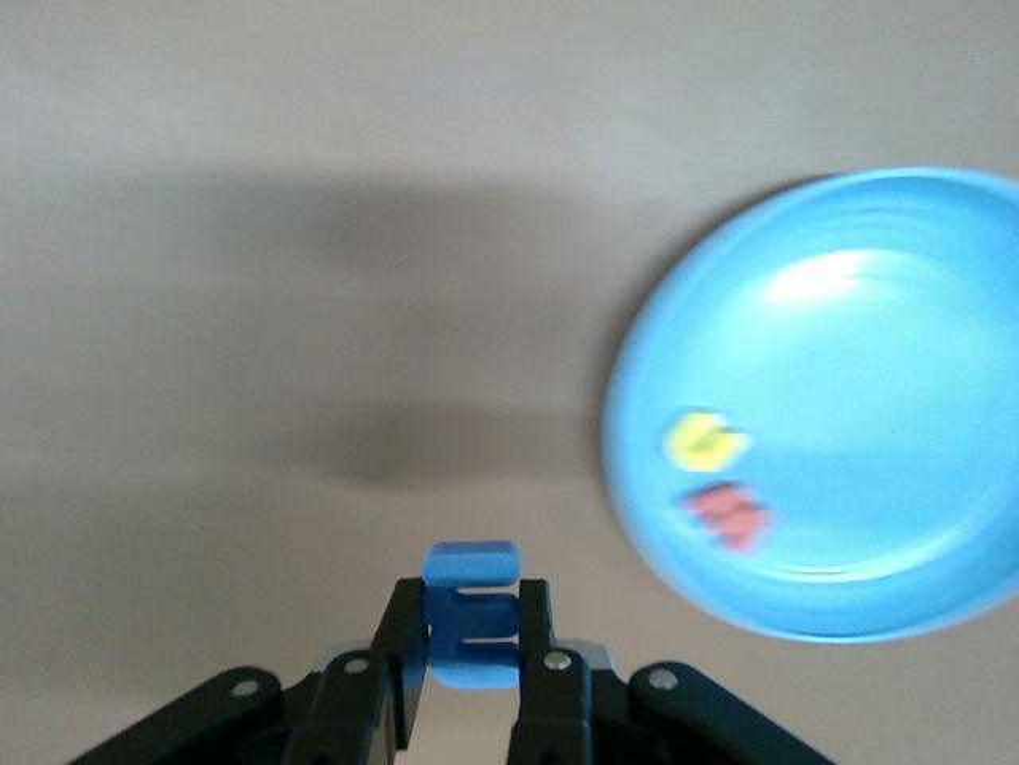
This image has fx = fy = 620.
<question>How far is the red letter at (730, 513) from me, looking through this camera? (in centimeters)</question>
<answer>The distance from the camera to the red letter at (730, 513) is 26.8 centimeters.</answer>
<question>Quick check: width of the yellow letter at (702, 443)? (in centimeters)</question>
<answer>The physical width of the yellow letter at (702, 443) comes out to 2.8 centimeters.</answer>
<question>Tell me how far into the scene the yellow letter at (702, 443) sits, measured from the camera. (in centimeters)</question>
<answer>The yellow letter at (702, 443) sits 25.8 centimeters from the camera.</answer>
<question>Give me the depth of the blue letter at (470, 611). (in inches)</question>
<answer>The depth of the blue letter at (470, 611) is 5.7 inches.</answer>
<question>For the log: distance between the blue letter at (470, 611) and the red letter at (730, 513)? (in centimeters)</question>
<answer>Taking depth into account, the blue letter at (470, 611) and the red letter at (730, 513) are 16.2 centimeters apart.</answer>
